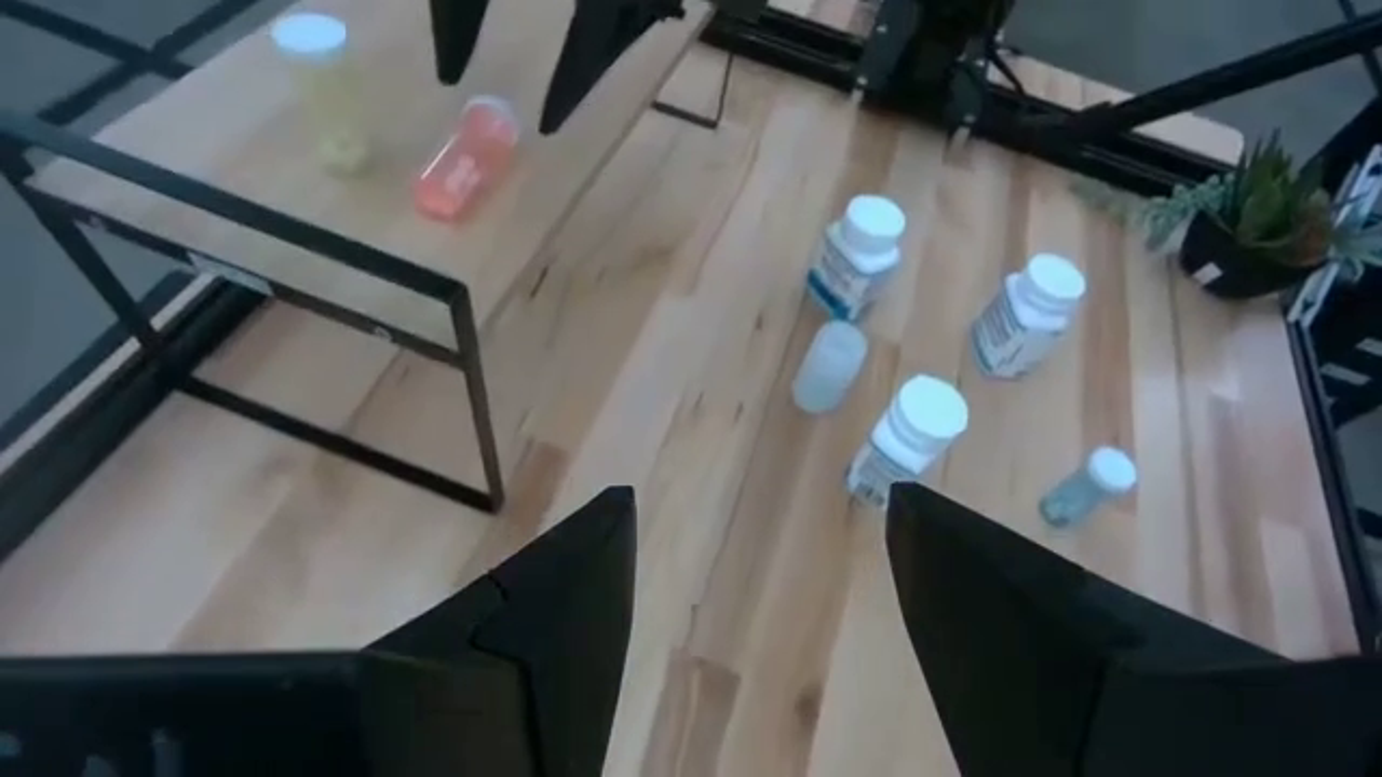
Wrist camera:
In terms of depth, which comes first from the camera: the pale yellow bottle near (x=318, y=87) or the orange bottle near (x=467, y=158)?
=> The pale yellow bottle.
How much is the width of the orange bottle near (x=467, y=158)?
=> Approx. 1.2 inches.
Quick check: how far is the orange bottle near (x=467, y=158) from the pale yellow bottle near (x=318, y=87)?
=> Approx. 2.6 inches.
